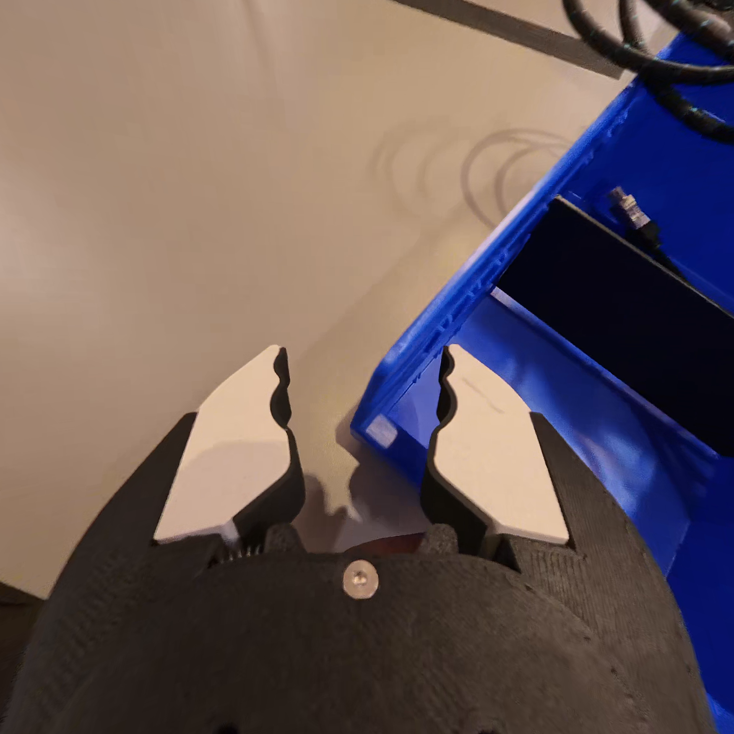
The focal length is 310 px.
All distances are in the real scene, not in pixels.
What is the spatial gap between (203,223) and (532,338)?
254 millimetres

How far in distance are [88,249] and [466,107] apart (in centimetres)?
33.8

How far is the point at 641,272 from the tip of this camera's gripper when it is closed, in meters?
0.145

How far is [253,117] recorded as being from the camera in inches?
10.33

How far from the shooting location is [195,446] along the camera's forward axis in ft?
0.259

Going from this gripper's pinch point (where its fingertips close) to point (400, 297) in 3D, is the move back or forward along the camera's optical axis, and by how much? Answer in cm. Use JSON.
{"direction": "forward", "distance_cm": 7.9}

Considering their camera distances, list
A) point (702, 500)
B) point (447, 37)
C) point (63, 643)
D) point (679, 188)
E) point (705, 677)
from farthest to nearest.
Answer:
1. point (447, 37)
2. point (679, 188)
3. point (702, 500)
4. point (705, 677)
5. point (63, 643)

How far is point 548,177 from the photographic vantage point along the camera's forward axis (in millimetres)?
129

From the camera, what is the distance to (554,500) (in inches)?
2.59

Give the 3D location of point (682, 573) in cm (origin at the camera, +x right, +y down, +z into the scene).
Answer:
(18.1, 11.8, 17.6)

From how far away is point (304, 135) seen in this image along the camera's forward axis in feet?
0.858

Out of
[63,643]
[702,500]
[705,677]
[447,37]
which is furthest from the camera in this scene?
[447,37]

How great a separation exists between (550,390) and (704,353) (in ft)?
0.246

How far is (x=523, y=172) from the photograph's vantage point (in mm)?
272

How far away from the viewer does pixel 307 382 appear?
7.82 inches

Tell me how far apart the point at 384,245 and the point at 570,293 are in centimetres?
13.0

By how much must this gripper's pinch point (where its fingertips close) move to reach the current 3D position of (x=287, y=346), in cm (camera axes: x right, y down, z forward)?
(-5.2, -0.5, 6.0)

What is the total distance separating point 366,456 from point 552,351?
0.496ft

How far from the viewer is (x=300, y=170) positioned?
250 mm

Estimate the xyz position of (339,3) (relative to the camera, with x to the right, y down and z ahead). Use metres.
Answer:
(-0.029, -0.378, 0.320)

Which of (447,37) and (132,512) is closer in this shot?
(132,512)

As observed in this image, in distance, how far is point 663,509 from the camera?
0.192 metres

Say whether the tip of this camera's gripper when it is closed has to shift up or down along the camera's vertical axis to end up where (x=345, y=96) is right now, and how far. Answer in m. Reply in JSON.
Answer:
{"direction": "up", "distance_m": 0.237}

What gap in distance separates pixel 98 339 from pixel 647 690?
265 mm

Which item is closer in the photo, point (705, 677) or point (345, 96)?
point (705, 677)

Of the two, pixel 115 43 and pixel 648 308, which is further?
pixel 115 43

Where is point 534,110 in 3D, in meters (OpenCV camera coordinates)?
(0.162, -0.248, 0.297)
